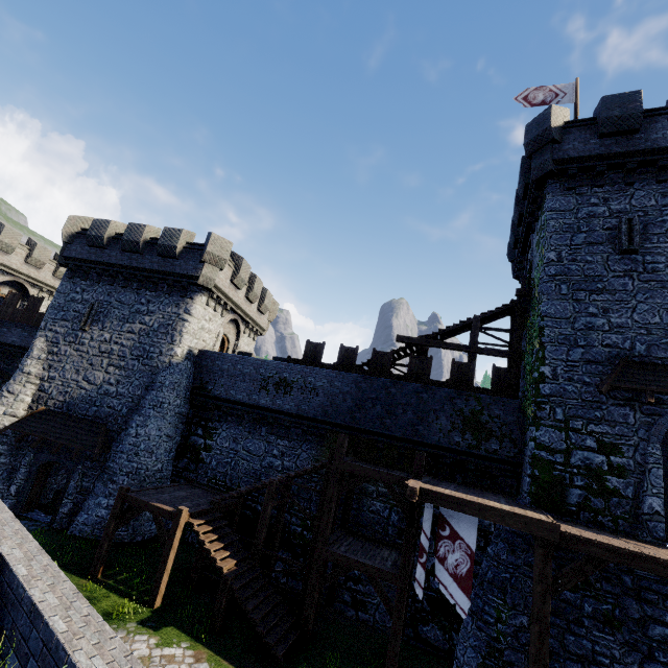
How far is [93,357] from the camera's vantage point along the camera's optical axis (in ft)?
63.9

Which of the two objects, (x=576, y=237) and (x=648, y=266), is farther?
(x=576, y=237)

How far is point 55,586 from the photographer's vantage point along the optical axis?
4.63 m

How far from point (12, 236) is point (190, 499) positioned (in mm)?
26912

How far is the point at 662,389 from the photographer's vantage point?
1071 cm

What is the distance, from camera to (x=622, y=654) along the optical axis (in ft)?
30.2

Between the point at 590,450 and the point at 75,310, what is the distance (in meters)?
26.9

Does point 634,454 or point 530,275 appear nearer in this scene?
point 634,454

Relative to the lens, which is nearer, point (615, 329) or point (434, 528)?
point (615, 329)

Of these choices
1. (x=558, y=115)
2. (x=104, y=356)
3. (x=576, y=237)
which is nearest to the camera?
(x=576, y=237)

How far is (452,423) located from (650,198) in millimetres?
11983

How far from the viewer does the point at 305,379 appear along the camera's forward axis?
58.4 feet

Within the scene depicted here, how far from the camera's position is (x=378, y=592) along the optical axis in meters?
11.3

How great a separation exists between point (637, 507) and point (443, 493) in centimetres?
637

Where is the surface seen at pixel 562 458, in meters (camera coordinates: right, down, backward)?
(7.97, 4.36, -11.67)

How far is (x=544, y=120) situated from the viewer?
597 inches

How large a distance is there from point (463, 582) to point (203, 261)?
1893 cm

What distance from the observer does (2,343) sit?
23.9 m

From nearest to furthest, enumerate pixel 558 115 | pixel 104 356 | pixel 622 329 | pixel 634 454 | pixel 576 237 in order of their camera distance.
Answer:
pixel 634 454
pixel 622 329
pixel 576 237
pixel 558 115
pixel 104 356

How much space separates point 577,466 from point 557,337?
463cm

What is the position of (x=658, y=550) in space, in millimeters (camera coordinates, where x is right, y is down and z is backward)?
(8733, 5836, -9000)

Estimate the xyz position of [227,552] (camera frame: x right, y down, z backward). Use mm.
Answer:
(-3944, 8061, -12312)

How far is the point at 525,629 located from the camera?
9.77 metres
